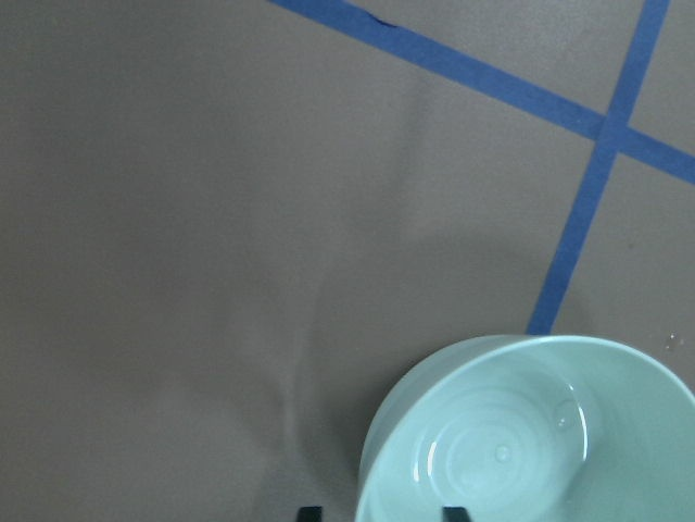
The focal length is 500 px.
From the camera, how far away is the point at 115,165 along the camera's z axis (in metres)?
0.166

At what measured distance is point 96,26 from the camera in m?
0.160

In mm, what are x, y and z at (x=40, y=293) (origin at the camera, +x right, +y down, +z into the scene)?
(-102, 10, 167)

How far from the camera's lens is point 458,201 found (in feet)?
0.608

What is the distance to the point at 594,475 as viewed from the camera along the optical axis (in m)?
0.194

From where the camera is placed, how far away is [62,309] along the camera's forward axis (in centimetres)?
16.8

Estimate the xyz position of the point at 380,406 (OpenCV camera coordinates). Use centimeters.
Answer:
(1.2, 5.4, 19.0)

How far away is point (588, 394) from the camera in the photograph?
191mm

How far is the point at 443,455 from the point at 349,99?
0.135 m

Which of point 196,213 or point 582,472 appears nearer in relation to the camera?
point 196,213

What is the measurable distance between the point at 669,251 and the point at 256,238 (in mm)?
162

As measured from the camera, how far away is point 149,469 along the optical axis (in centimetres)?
17.9

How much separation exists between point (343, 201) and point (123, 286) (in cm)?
8.1

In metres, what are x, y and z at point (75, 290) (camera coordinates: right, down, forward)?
(-0.091, 0.009, 0.168)

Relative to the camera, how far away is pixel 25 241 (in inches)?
6.47

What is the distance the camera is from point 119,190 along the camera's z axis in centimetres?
16.7

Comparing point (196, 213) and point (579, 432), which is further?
point (579, 432)

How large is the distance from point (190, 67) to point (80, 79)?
3.5 cm

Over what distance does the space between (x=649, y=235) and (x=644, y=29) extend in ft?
0.256

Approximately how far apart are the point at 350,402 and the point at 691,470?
116 millimetres

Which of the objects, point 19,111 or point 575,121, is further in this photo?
point 575,121
